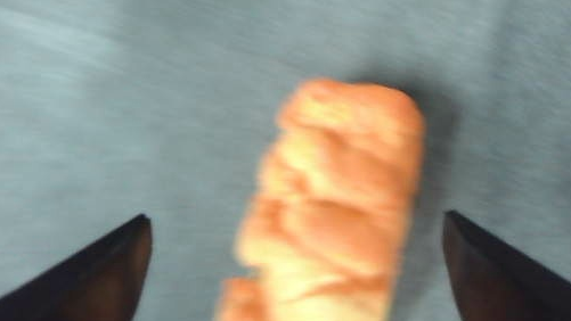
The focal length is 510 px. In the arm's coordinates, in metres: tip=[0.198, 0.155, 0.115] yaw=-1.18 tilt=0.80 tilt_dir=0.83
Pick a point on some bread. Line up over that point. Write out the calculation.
Bread: at (327, 227)
Going straight down, the gripper lands at: (359, 245)
Gap right in the image ≈ -0.009 m
Gap up in the image ≈ 0.006 m
Image right, in the arm's axes = (cos(yaw), sin(yaw)) = (cos(-1.18), sin(-1.18)) = (0.381, -0.925)
Image up, in the arm's axes = (-sin(yaw), cos(yaw)) = (0.925, 0.381)
Move = gap right * image right + gap up * image up = -0.009 * (0.381, -0.925) + 0.006 * (0.925, 0.381) = (0.002, 0.011) m
Goal = tip + move = (0.198, 0.155) + (0.002, 0.011) = (0.200, 0.166) m
Distance to move = sqrt(0.002^2 + 0.011^2) = 0.011 m
Lined up before the move (within 0.02 m)? 0.011 < 0.02, so yes
